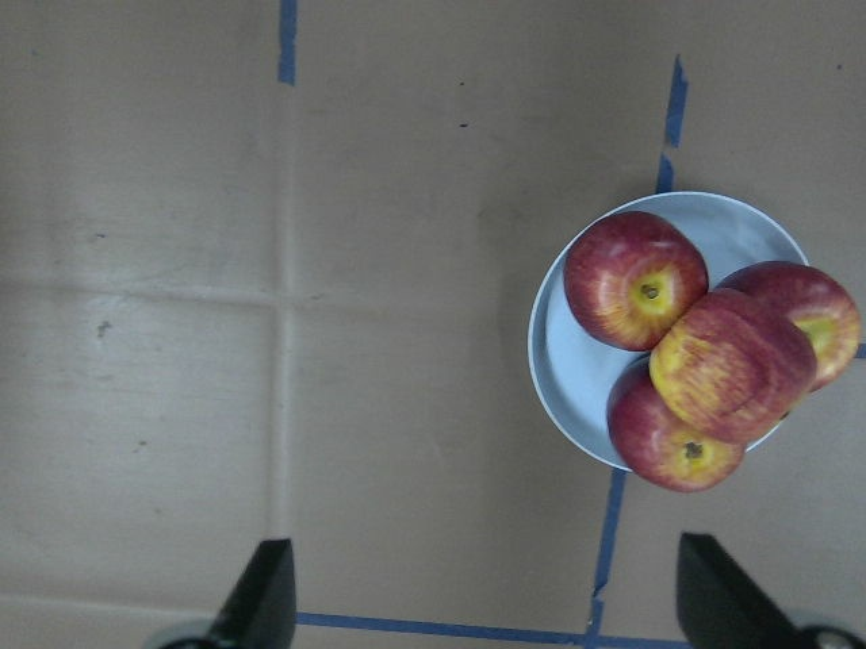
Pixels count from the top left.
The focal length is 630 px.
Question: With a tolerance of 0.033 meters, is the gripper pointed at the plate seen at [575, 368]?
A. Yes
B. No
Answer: B

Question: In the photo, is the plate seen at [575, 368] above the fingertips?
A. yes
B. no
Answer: A

